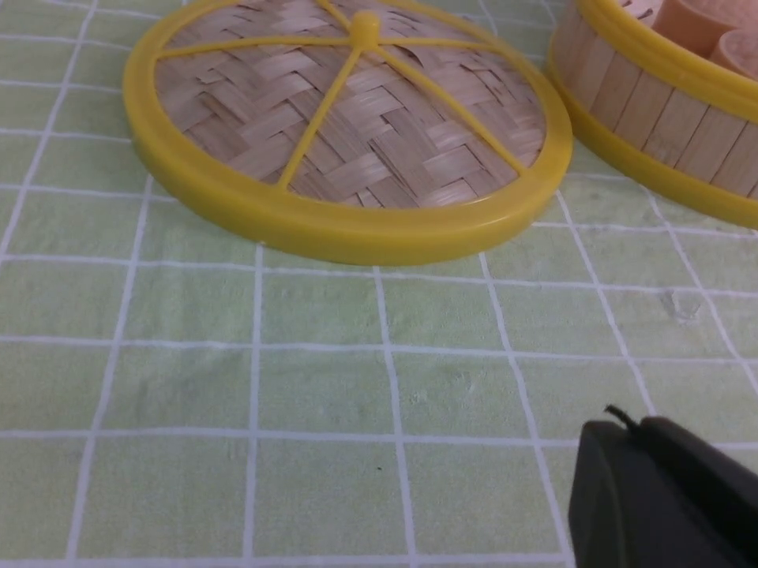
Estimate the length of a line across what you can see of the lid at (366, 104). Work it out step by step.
Real size ≈ 18.4 cm
Edges: (161, 104), (539, 104)
Size in the image = 539 - 161 = 378 px
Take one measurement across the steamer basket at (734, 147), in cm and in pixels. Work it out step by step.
Real size ≈ 6.5 cm
Edges: (665, 196), (735, 74)
Size in the image = sqrt((735 - 665)^2 + (196 - 74)^2) = 141 px
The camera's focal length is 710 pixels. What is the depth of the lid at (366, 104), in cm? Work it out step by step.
Distance = focal length * real size / size in the image = 710 * 18.4 / 378 = 34.6 cm
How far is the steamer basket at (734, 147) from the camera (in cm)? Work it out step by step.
Distance = focal length * real size / size in the image = 710 * 6.5 / 141 = 32.7 cm
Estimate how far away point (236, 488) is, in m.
0.211
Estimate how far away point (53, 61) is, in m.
0.352
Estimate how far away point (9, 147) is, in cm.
30.2
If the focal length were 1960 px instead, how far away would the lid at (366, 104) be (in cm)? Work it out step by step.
Distance = focal length * real size / size in the image = 1960 * 18.4 / 378 = 95.4 cm
